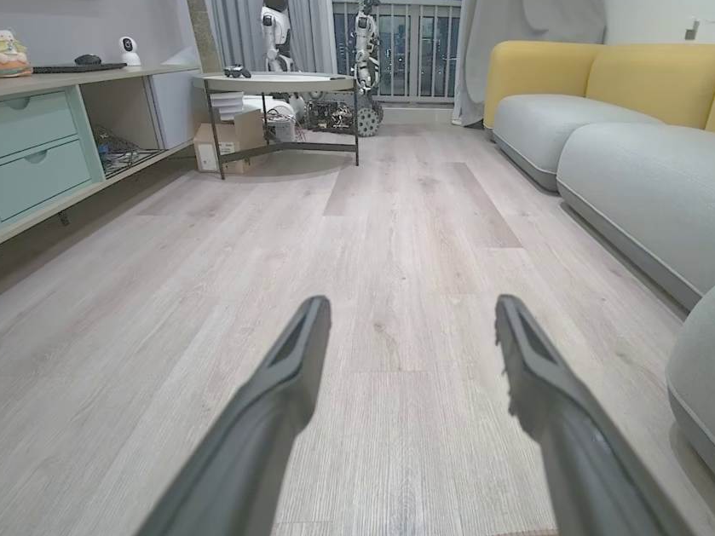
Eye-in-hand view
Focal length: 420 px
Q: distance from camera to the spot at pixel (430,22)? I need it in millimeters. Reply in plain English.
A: The spot at pixel (430,22) sits 3399 millimeters from the camera.
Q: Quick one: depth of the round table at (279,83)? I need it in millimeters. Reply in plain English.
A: The z-distance from the camera to the round table at (279,83) is 1947 millimeters.
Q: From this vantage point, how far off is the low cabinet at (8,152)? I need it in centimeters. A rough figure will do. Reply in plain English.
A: The low cabinet at (8,152) sits 124 centimeters from the camera.
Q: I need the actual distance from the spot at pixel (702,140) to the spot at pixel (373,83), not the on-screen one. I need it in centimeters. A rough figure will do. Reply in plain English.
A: The distance of the spot at pixel (702,140) from the spot at pixel (373,83) is about 233 centimeters.
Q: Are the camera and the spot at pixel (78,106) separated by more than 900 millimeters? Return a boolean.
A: True
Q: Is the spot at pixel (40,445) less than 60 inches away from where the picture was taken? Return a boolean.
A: True
